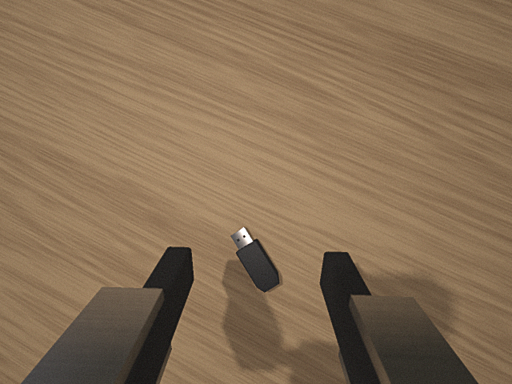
Would the plug remain out ahead of the end effector after it moves 0.8in forward?
Yes
Would point (475, 251) remain out ahead of the end effector after it moves 0.8in forward?
Yes
Would point (269, 150) remain out ahead of the end effector after it moves 1.6in forward?
Yes
Would point (229, 50) remain out ahead of the end effector after it moves 1.7in forward?
Yes
